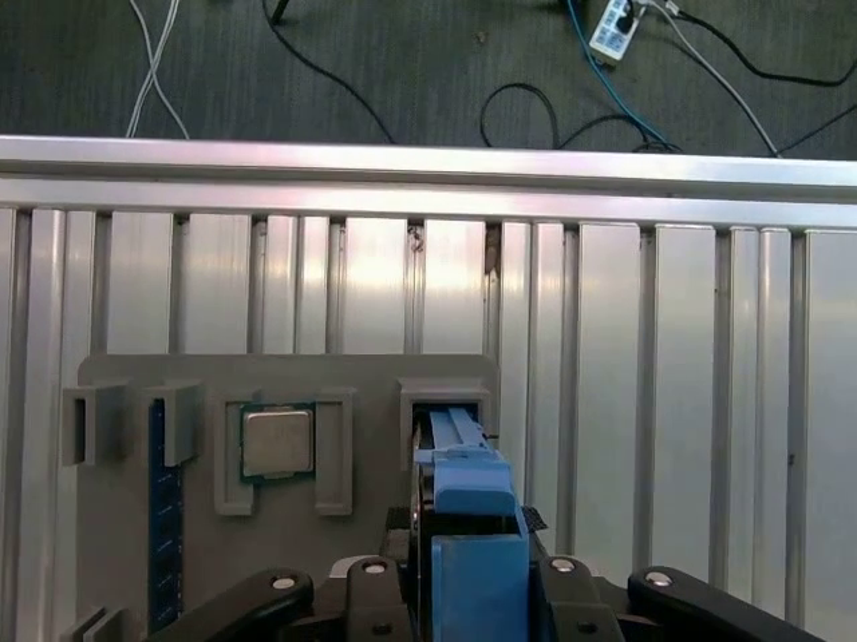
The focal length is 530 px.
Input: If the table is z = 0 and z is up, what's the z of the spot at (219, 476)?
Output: 1.9 cm
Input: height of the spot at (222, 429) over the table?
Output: 1.9 cm
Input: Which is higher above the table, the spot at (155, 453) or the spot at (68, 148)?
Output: The spot at (155, 453)
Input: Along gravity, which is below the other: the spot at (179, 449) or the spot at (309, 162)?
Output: The spot at (309, 162)
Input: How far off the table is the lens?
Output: 27.2 cm
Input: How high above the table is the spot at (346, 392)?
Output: 1.7 cm
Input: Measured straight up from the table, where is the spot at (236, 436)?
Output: 1.9 cm
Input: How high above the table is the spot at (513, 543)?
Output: 15.4 cm
